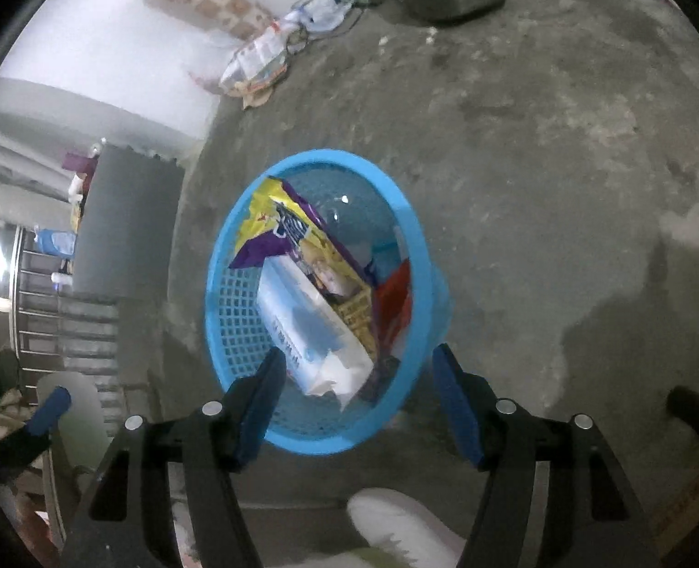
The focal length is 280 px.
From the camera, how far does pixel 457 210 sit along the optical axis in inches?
14.69

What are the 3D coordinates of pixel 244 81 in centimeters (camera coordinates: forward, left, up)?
(69.9, 35.2, 65.8)

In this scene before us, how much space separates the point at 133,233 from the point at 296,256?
3.040 ft

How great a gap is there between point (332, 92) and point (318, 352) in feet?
1.939

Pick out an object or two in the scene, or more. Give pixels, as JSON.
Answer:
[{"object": "red wrapper", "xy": [394, 302]}]

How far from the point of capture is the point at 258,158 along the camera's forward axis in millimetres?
661

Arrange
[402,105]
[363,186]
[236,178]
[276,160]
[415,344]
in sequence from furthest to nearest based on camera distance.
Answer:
[236,178]
[276,160]
[402,105]
[363,186]
[415,344]

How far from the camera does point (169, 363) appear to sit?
870 millimetres

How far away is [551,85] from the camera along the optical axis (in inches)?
11.28

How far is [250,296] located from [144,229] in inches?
33.04

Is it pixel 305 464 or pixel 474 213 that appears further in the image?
pixel 305 464

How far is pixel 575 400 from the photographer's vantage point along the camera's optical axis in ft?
0.833

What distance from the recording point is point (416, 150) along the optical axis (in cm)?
41.7

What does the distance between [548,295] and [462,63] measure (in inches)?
17.32

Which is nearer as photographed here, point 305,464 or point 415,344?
point 415,344

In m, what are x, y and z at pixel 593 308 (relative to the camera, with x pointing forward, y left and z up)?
(0.257, -0.307, -0.032)

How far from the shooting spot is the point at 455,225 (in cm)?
37.2

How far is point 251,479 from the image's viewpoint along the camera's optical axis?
57.9cm
